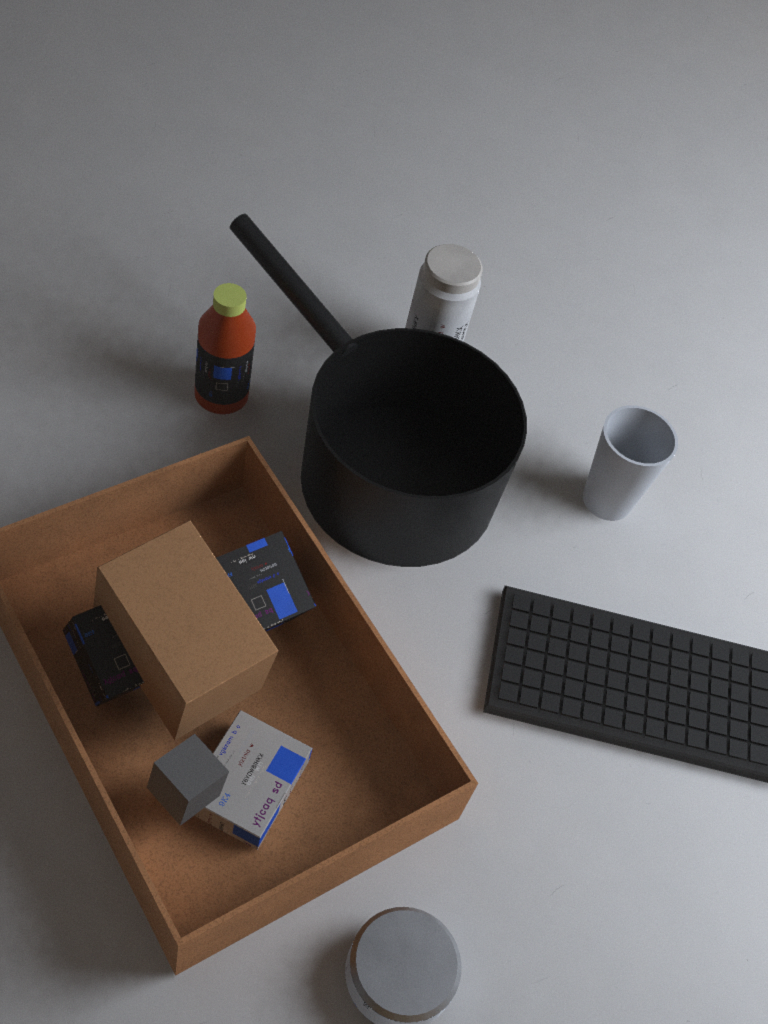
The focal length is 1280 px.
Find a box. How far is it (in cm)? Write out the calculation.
Location: (254, 778)
Edge pixels: (221, 830), (276, 729)
Size in pixels = sqrt((276 - 221)^2 + (830 - 729)^2) = 115 px
Real size: about 9.2 cm
Depth = focal length * real size / size in pixels = 1280 * 9.2 / 115 = 102.4 cm
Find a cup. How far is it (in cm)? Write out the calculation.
Location: (623, 475)
Edge pixels: (586, 505), (658, 413)
Size in pixels = sqrt((658 - 586)^2 + (505 - 413)^2) = 117 px
Real size: about 11.7 cm
Depth = focal length * real size / size in pixels = 1280 * 11.7 / 117 = 128.0 cm
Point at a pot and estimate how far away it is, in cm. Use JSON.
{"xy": [400, 432], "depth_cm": 128.5}
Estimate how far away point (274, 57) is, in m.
1.608
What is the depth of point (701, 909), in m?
1.051
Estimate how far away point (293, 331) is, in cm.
134.6
